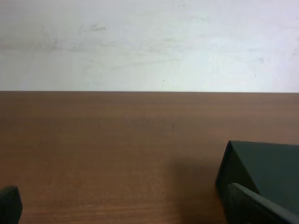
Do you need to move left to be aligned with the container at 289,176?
no

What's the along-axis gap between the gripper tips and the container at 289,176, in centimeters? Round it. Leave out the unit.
11

